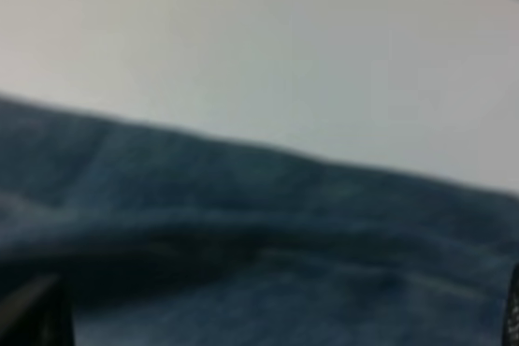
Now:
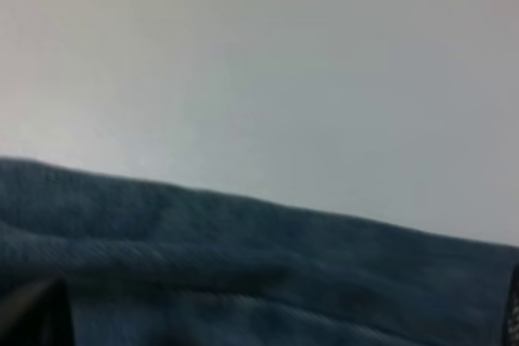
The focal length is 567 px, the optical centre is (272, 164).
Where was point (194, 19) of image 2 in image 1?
out of view
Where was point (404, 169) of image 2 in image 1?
[290, 114]
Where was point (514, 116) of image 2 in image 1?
[379, 76]
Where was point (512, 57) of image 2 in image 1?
[382, 31]
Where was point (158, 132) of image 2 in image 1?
[93, 79]
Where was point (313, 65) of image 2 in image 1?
[224, 31]
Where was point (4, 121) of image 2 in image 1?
out of view
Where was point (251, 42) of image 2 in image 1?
[174, 10]
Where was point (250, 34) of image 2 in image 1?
[173, 4]
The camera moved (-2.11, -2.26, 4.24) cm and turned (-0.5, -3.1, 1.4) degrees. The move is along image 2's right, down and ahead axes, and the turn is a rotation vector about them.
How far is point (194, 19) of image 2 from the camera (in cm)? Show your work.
Same point in image 1: out of view, so can't triangulate
Depth ≈ 19.0 cm
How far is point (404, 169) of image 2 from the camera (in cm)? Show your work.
Same point in image 1: (290, 114)
Lens distortion: small
With the camera's turn undone = (290, 114) rotated by (0.5, 3.1, -1.4) degrees = (320, 108)
Shift in x = 320 - 404 = -84 px
Pixels from centre = 320 - 272 = 48 px
Depth = (focal length * move right - pixels from centre * move ahead) / shift = (567 * (-2.11) - 48 * 4.24) / (-84) = (-1196.37 - 203.52) / (-84) = -1399.89 / (-84) = 16.7 cm
